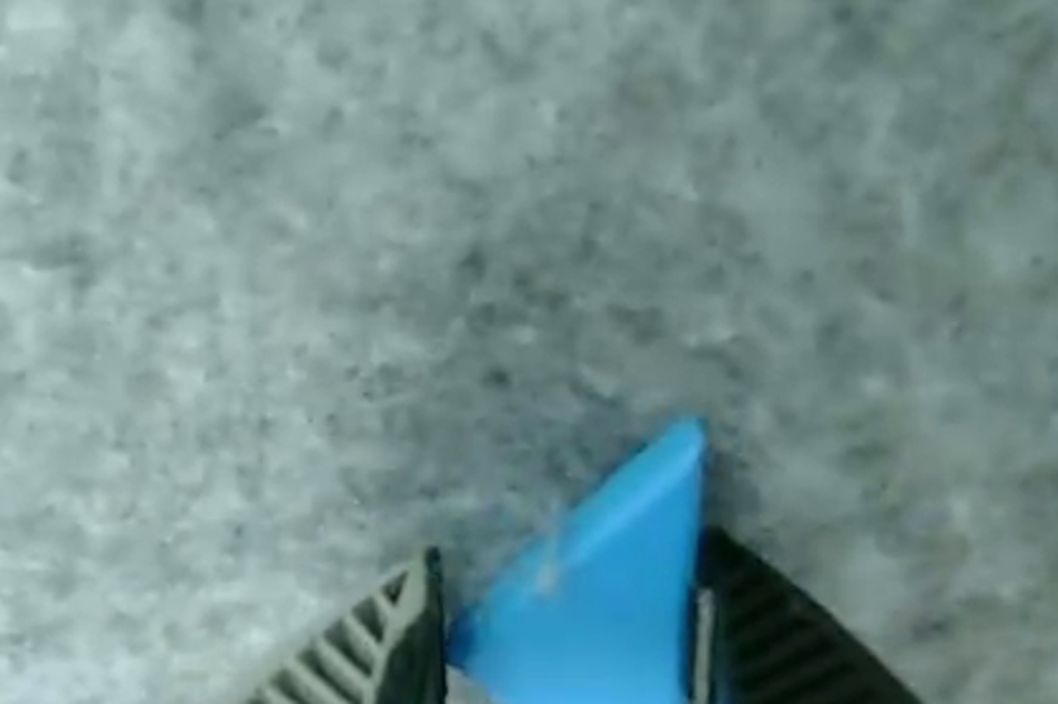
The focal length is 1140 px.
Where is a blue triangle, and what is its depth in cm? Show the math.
Position in the image: (575, 639)
Endpoints: (463, 611), (690, 625)
Span in pixels = √((690 - 463)² + (625 - 611)²) = 227 px
Real span ≈ 2.4 cm
Distance from the camera = focal length · real span / span in pixels = 1140 · 2.4 / 227 = 12.1 cm
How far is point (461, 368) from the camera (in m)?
0.111
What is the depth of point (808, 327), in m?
0.111
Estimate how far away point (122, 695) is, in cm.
12.5
